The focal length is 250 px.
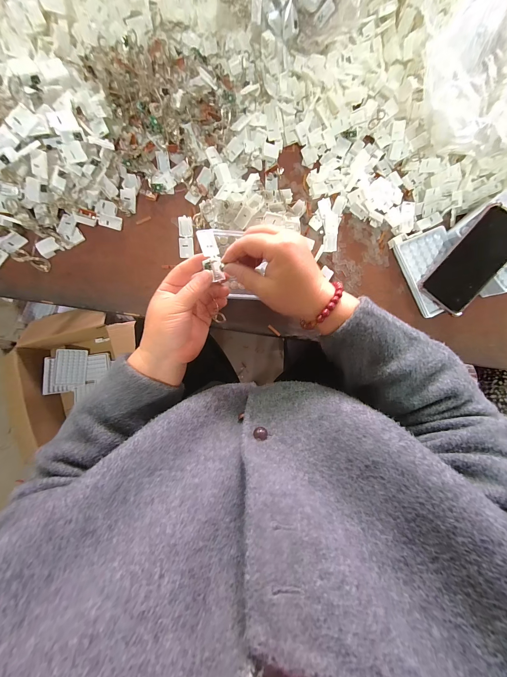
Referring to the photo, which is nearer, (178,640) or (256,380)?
(178,640)

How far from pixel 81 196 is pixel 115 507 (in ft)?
1.202

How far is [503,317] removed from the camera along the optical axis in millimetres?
458

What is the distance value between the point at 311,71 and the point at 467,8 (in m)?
0.183

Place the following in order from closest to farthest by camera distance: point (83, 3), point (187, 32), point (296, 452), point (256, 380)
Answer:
1. point (296, 452)
2. point (83, 3)
3. point (187, 32)
4. point (256, 380)

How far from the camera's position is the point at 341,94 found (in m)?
0.387

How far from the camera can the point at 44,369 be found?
903mm

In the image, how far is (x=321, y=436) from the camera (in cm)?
23.8

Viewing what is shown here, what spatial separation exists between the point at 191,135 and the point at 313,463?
1.499 ft

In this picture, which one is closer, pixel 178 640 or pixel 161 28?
pixel 178 640

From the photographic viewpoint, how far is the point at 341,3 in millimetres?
332

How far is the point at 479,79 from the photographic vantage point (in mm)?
372

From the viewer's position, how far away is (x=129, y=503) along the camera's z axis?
20.0 centimetres

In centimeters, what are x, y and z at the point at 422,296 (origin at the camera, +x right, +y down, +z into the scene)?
(27.6, -6.8, 41.2)

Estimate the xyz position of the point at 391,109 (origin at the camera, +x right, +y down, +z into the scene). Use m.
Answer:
(0.223, -0.371, 0.408)

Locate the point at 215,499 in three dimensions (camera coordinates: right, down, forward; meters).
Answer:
(-0.031, 0.130, 0.204)

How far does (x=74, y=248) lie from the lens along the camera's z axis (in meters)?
0.341

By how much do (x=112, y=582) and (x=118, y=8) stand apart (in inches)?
24.91

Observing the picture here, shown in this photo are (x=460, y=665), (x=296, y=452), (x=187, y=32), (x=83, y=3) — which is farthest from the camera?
(x=187, y=32)

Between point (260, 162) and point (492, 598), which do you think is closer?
point (492, 598)

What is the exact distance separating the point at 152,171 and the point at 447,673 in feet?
1.737

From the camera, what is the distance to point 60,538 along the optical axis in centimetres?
17.0
